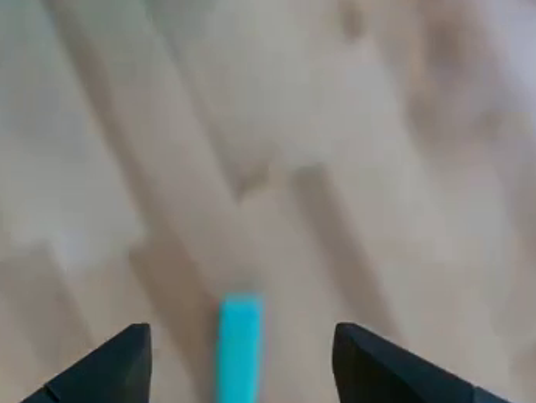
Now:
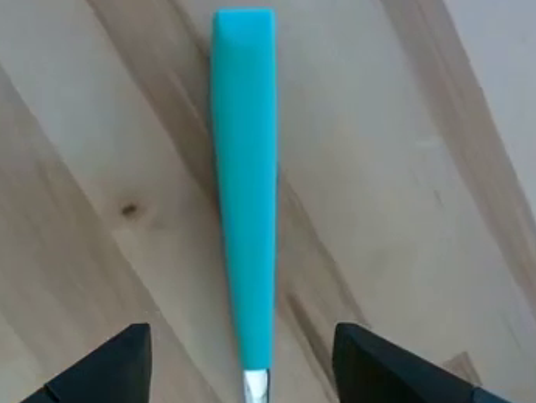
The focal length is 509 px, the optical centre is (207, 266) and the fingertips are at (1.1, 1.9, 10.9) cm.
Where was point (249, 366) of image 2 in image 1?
out of view
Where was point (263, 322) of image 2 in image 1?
out of view
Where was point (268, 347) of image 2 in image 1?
out of view
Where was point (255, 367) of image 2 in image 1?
out of view
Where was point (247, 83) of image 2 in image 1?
[239, 348]
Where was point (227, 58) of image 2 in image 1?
[228, 331]
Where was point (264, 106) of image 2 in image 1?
[249, 363]
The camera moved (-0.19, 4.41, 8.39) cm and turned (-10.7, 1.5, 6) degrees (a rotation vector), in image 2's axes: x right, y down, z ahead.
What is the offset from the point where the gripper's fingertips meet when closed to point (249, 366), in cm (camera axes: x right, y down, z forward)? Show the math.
Match in image 1: out of view, so can't triangulate
Depth by eye ≈ 17.0 cm
Right of the camera = (x - centre x) × depth / focal length = (249 - 207) × 17.0 / 509 = 1.4 cm
Down from the camera = (y - centre y) × depth / focal length = (366 - 266) × 17.0 / 509 = 3.3 cm
Offset = (right, down, depth) - fingertips = (1.4, 3.3, 17.0) - (1.1, 1.9, 10.9) = (0.3, 1.4, 6.1) cm
Would closing now pinch that exact spot? no
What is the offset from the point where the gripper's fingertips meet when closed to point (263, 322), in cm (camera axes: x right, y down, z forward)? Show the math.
Match in image 1: out of view, so can't triangulate
Depth by eye ≈ 16.5 cm
Right of the camera = (x - centre x) × depth / focal length = (263 - 207) × 16.5 / 509 = 1.8 cm
Down from the camera = (y - centre y) × depth / focal length = (322 - 266) × 16.5 / 509 = 1.8 cm
Offset = (right, down, depth) - fingertips = (1.8, 1.8, 16.5) - (1.1, 1.9, 10.9) = (0.7, -0.1, 5.6) cm
Would closing now pinch that exact spot? no
